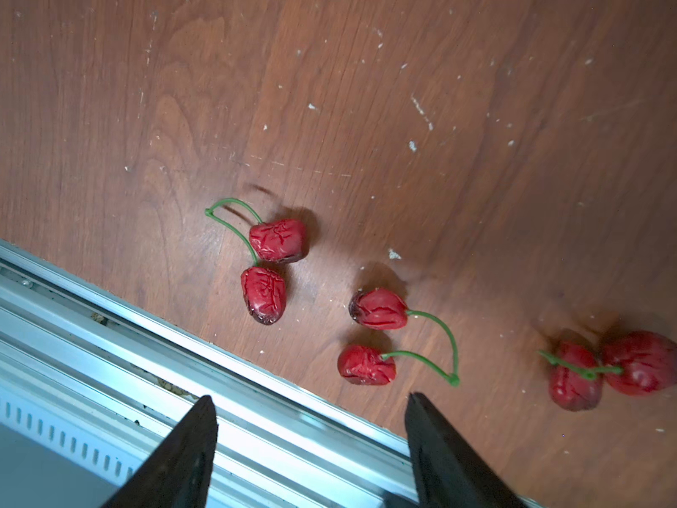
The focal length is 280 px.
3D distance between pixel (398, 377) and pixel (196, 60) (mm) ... 215
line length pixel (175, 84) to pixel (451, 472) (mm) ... 206
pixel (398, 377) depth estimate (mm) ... 189
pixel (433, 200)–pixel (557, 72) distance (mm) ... 75
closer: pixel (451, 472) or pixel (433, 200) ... pixel (451, 472)
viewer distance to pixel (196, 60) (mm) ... 153
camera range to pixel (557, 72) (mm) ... 143
